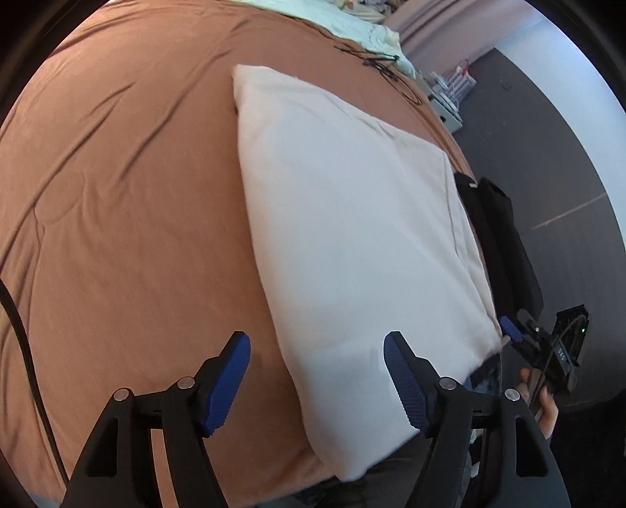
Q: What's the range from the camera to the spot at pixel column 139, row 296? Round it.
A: 12 centimetres
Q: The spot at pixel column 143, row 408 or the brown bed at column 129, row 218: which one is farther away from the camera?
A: The brown bed at column 129, row 218
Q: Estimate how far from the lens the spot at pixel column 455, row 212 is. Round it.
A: 28 centimetres
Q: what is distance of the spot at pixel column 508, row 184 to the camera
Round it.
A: 106 centimetres
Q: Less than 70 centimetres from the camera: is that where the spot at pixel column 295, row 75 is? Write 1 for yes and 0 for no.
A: 1
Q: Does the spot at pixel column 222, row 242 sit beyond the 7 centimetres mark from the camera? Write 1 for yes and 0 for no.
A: 1
